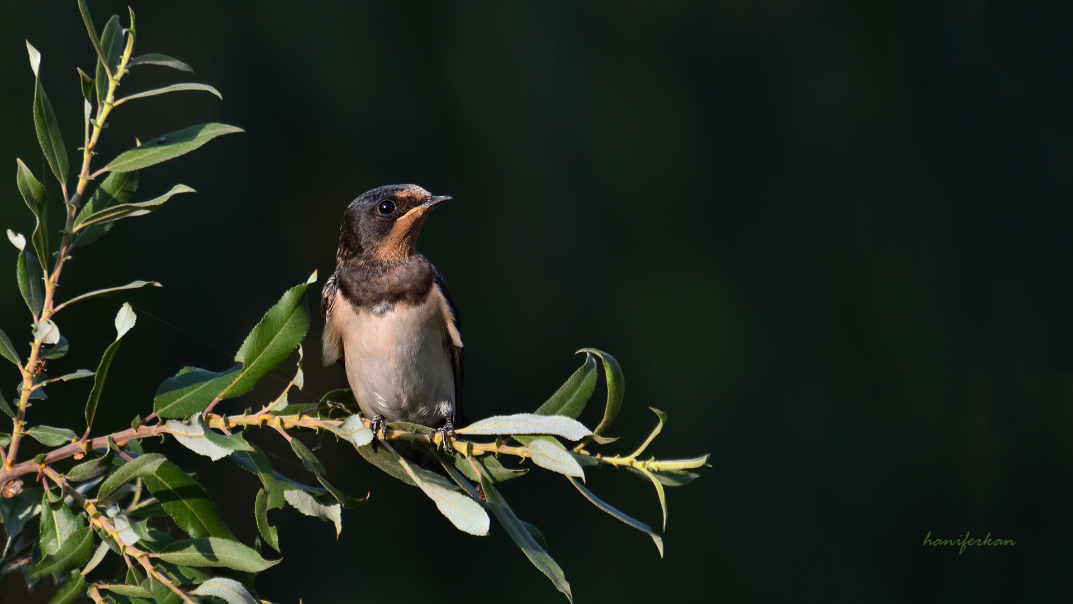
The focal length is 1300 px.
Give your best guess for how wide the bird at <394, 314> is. about 0.046 m
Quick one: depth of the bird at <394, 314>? about 0.450 m
